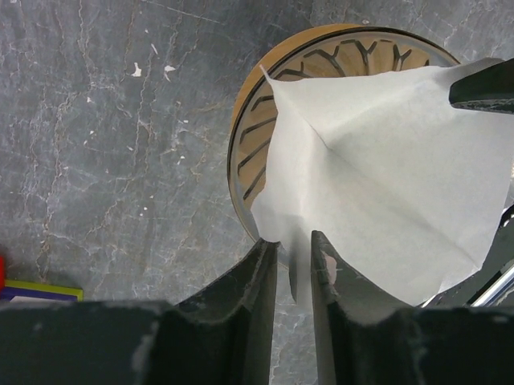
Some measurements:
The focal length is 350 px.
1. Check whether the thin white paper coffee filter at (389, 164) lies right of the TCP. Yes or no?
yes
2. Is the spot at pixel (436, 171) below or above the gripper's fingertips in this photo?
In the photo, the spot at pixel (436, 171) is above the gripper's fingertips.
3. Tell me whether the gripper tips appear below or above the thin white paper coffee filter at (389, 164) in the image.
In the image, the gripper tips are below the thin white paper coffee filter at (389, 164).
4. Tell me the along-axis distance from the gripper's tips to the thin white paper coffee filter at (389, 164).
The along-axis distance from the fingertips to the thin white paper coffee filter at (389, 164) works out to 4.0 cm.
